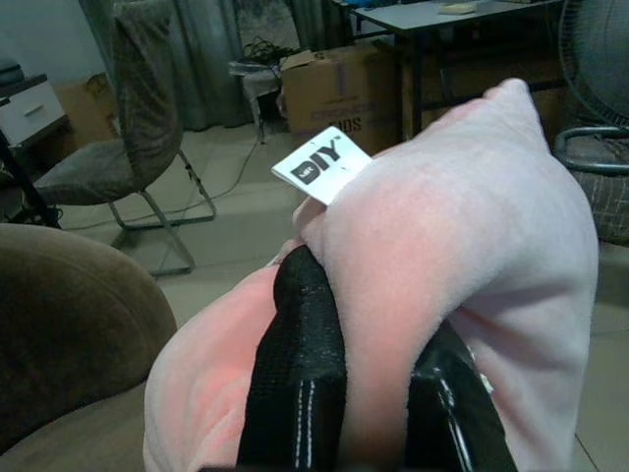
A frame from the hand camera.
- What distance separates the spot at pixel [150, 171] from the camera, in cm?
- ~131.5 cm
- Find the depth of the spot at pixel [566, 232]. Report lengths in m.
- ~0.093 m
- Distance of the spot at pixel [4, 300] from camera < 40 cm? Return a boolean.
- False
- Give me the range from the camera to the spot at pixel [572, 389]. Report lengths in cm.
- ~10.7 cm
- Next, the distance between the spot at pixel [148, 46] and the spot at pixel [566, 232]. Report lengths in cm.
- ~129.9 cm
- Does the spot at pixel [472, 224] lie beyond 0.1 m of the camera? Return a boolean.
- False
